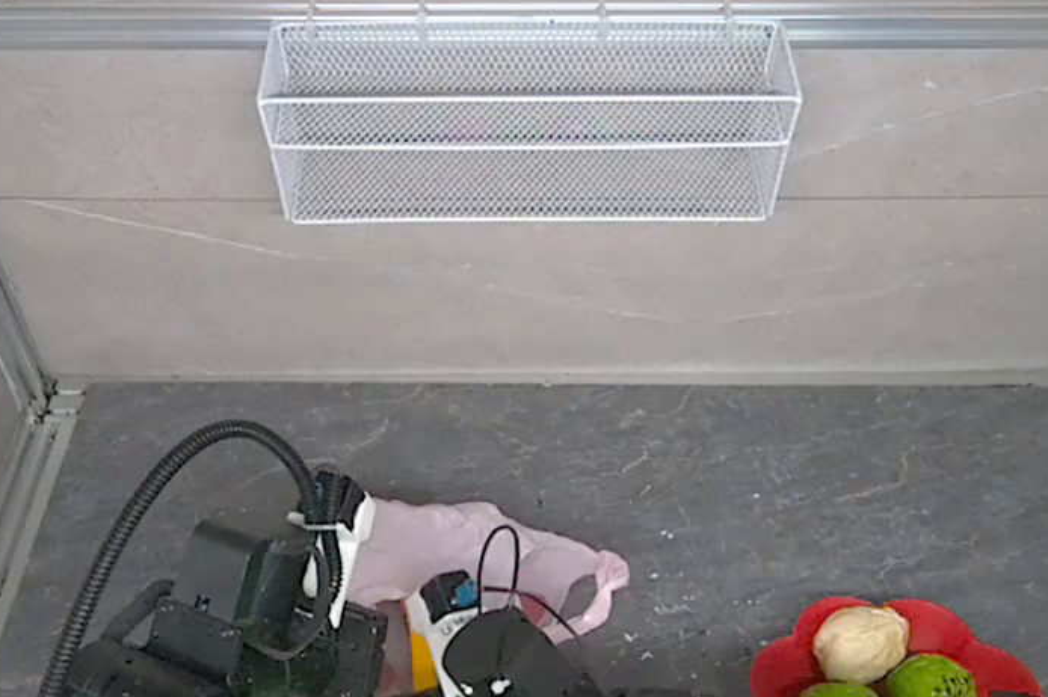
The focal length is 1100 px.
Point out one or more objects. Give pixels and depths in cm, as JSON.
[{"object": "white wire mesh basket", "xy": [346, 141], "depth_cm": 95.5}]
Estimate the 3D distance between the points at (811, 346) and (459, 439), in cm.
41.3
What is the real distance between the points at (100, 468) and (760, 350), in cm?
73.1
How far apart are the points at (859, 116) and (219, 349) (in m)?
0.716
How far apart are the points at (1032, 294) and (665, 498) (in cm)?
46.2
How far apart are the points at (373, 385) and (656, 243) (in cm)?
34.7
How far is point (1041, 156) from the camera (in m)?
1.055
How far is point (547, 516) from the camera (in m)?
1.117
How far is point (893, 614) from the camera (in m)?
0.958
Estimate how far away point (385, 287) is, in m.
1.171
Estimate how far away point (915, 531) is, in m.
1.111
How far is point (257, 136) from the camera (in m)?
0.885
